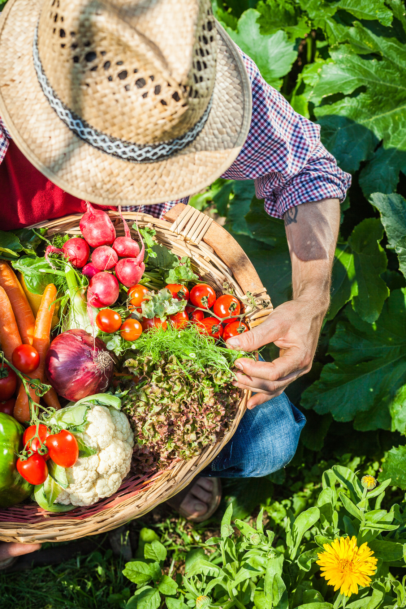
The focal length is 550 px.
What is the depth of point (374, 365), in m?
0.933
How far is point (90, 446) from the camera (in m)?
0.654
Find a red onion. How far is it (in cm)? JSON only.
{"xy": [78, 365], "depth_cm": 66.4}
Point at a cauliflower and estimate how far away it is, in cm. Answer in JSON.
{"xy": [103, 462], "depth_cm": 65.4}
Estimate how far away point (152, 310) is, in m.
0.693
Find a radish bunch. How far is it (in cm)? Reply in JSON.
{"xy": [104, 256], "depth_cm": 71.8}
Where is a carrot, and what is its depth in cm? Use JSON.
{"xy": [42, 350], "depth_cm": 71.8}
